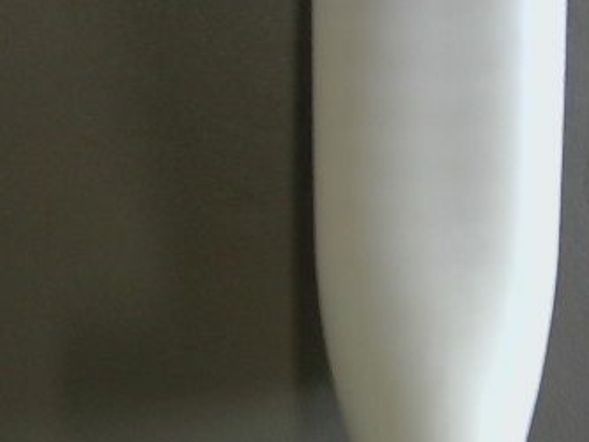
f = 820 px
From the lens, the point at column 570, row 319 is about 188 millimeters away.
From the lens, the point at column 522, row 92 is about 117 millimeters away.
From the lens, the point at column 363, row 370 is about 115 millimeters away.
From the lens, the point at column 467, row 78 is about 115 millimeters away.
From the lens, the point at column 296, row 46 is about 191 millimeters away.
